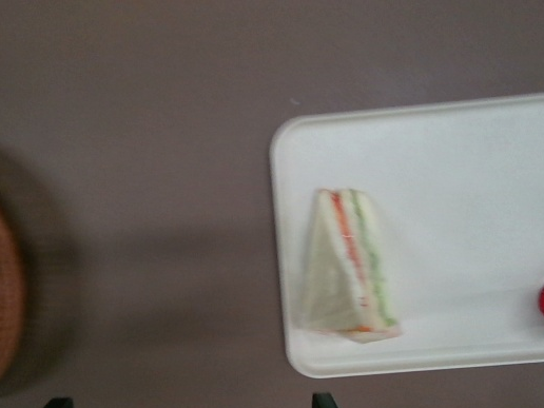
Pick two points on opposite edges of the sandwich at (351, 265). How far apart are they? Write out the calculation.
Real size ≈ 15.4 cm
Edge pixels: (351, 190), (351, 337)
Size in the image = 337 - 190 = 147 px
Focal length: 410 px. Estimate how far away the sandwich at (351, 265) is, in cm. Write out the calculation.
Distance = focal length × real size / size in the image = 410 × 15.4 / 147 = 43.0 cm
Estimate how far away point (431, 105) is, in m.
0.385
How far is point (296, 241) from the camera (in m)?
0.416
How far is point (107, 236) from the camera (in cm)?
42.4
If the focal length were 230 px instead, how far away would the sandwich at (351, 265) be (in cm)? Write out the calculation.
Distance = focal length × real size / size in the image = 230 × 15.4 / 147 = 24.1 cm
